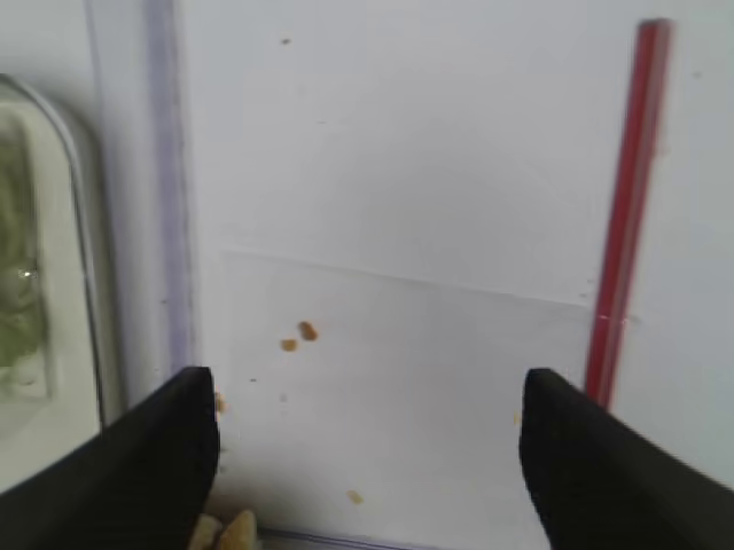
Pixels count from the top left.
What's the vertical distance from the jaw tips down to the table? approximately 9.6 centimetres
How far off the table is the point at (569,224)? approximately 0.0 centimetres
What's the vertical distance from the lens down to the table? approximately 20.1 centimetres
